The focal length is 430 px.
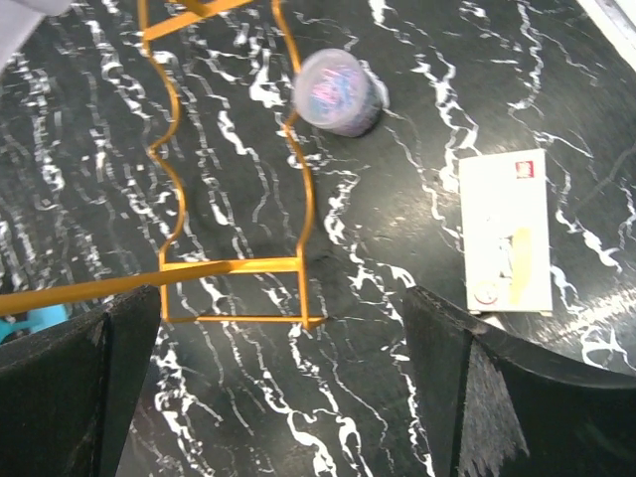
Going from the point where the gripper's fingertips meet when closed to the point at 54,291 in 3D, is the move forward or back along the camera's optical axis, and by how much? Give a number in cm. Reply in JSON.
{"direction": "forward", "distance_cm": 7.6}

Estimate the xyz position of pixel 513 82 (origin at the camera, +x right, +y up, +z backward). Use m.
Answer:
(0.149, 0.119, -0.334)

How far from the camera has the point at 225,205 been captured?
43.8cm

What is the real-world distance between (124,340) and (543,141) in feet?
1.06

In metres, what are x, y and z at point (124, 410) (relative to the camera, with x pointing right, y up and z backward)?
(-0.053, -0.048, -0.116)

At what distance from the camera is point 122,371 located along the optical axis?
0.11m

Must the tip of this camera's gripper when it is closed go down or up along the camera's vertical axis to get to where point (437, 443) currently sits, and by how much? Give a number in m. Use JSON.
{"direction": "down", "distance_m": 0.036}

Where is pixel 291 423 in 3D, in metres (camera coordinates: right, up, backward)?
(-0.026, -0.181, -0.417)

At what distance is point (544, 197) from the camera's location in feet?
0.97

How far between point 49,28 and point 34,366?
61.3cm

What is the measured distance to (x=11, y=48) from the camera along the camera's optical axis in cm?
55.5

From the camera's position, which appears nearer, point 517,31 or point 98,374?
point 98,374

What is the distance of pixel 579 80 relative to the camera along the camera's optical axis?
31.8 centimetres

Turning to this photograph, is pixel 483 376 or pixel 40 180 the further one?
pixel 40 180

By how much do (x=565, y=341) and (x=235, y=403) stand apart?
0.31 m

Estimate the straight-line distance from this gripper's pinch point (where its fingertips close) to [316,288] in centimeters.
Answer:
25.6

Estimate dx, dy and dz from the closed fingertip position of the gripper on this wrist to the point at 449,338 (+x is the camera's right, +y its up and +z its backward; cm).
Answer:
(4.6, -0.5, 4.3)

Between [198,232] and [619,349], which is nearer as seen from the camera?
[619,349]

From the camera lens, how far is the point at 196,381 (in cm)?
46.0

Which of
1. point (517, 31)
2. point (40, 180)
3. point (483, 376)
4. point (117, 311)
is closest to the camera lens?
point (483, 376)

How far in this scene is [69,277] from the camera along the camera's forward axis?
0.53 metres

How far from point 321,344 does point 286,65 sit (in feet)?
0.87

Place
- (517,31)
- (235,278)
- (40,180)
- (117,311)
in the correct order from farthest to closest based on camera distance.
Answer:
1. (40,180)
2. (235,278)
3. (517,31)
4. (117,311)

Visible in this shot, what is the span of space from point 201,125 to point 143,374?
362 millimetres

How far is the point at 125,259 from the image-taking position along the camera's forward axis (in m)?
0.49

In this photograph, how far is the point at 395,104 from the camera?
1.211 feet

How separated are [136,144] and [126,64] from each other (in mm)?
94
